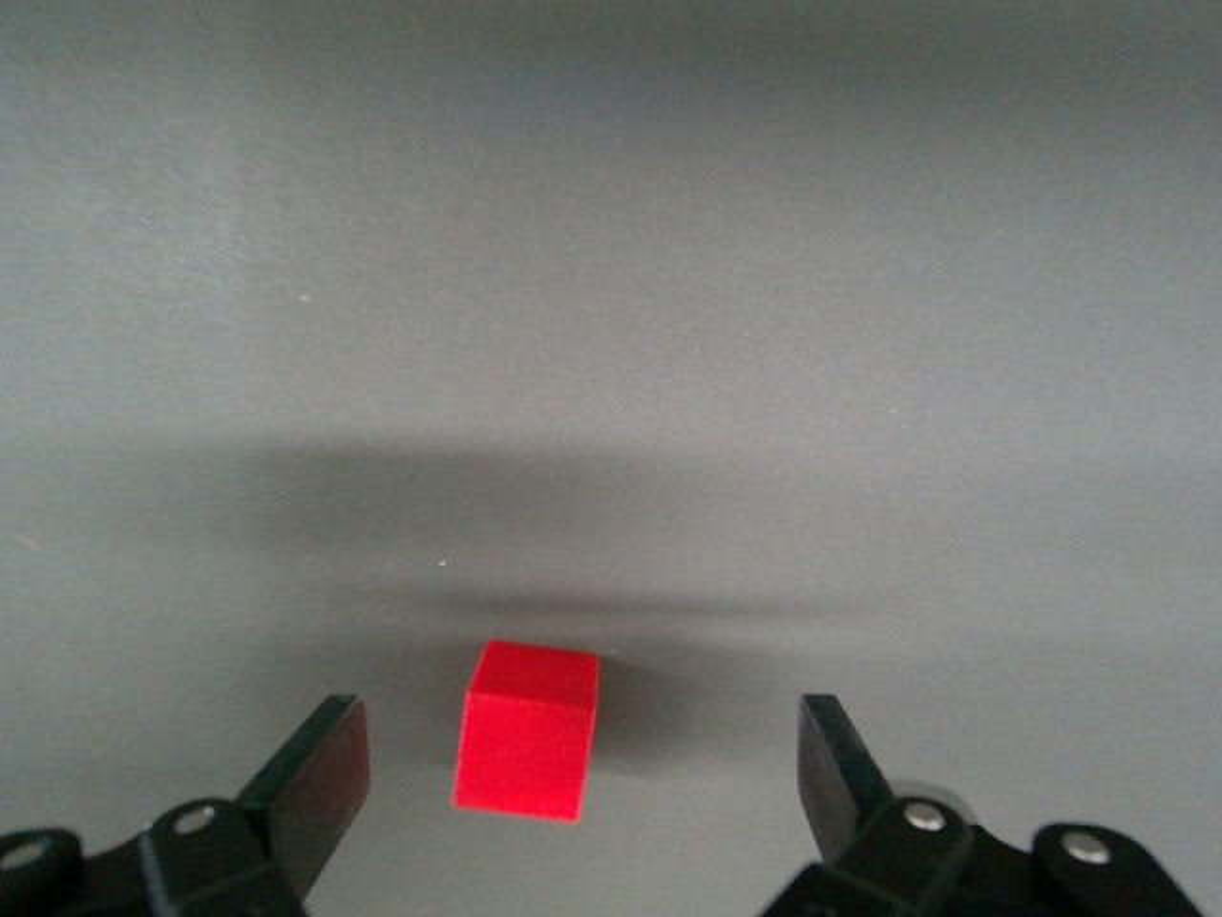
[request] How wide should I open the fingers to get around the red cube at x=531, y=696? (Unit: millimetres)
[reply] 35 mm wide.
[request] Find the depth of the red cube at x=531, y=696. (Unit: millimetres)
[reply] 201 mm, roughly.
